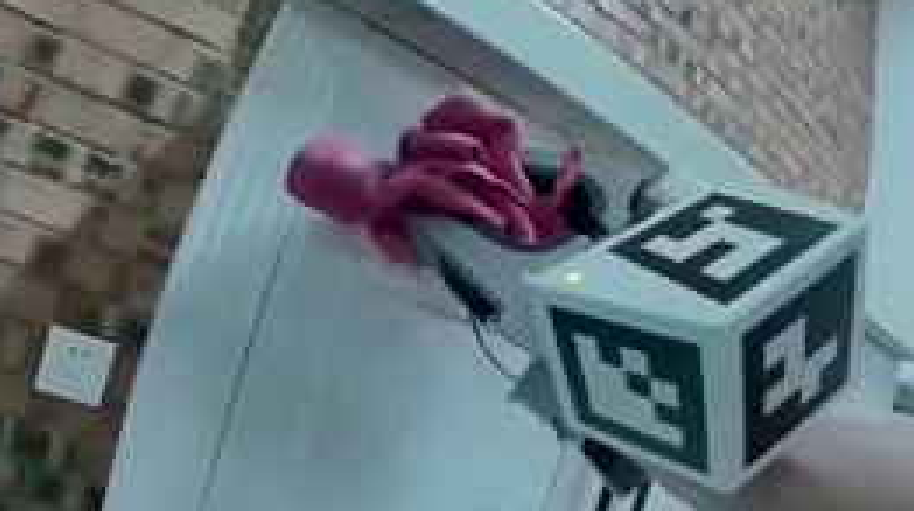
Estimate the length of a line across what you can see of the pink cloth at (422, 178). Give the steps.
Real size ≈ 13.6 cm
Opposite edges: (296, 196), (577, 158)
Apparent size = √((577 − 296)² + (196 − 158)²) = 284 px
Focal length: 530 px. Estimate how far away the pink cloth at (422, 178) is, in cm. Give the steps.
Depth = focal length × real size ÷ apparent size = 530 × 13.6 ÷ 284 = 25.4 cm
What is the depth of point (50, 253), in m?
0.547
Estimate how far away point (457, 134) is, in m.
0.237
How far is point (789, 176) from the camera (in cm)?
135.4
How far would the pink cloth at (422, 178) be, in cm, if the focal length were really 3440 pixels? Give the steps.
Depth = focal length × real size ÷ apparent size = 3440 × 13.6 ÷ 284 = 164.7 cm
